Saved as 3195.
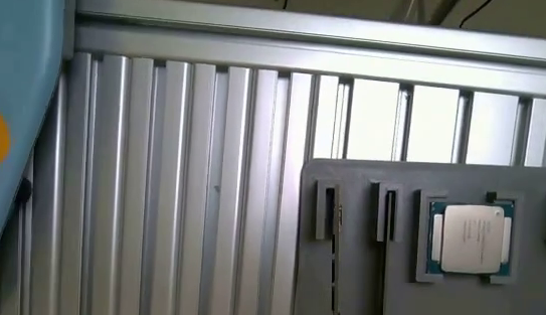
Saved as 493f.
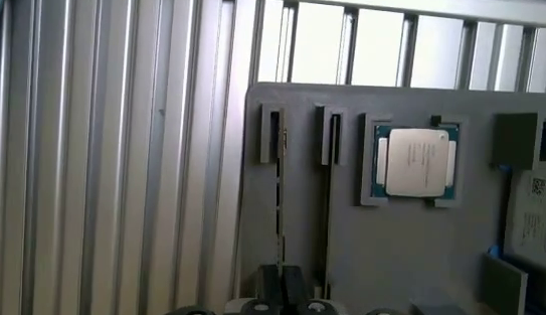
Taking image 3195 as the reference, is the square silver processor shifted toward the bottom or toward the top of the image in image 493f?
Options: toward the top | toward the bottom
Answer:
toward the top
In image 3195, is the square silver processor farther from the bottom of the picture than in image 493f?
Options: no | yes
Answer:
no
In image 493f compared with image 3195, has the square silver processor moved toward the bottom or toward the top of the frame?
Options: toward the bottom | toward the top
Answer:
toward the top
